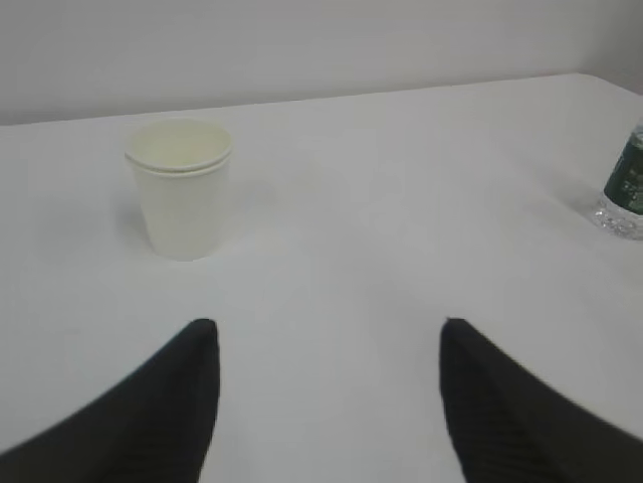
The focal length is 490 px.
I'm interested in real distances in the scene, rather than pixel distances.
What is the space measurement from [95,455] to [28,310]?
11.58 inches

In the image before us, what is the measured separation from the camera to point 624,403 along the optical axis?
302 millimetres

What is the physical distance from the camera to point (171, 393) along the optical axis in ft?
0.296

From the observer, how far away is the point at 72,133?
507mm

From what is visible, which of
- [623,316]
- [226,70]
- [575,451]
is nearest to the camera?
[575,451]

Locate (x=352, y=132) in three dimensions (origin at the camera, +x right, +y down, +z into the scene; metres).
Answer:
(0.035, -0.108, 0.574)

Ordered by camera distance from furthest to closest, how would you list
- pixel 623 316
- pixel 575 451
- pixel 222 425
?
pixel 623 316 > pixel 222 425 > pixel 575 451

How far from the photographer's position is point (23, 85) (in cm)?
51.2

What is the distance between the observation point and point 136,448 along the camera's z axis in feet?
0.251

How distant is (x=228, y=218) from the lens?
1.370 feet

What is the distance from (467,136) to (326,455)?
0.439 m

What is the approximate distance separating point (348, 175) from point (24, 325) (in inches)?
11.86

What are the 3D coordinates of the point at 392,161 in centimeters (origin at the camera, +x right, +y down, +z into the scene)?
(7.5, -6.8, 52.5)

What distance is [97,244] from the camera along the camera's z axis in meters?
0.376

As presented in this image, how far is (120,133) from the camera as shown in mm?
518

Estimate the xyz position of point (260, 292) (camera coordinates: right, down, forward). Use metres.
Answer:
(-0.043, 0.048, 0.350)

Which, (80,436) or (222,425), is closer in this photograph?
(80,436)

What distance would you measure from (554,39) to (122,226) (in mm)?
718

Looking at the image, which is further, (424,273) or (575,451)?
(424,273)

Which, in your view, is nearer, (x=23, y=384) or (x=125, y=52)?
(x=23, y=384)

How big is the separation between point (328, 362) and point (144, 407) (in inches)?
9.20

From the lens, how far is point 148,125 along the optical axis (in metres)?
0.355

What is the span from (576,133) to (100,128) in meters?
0.562
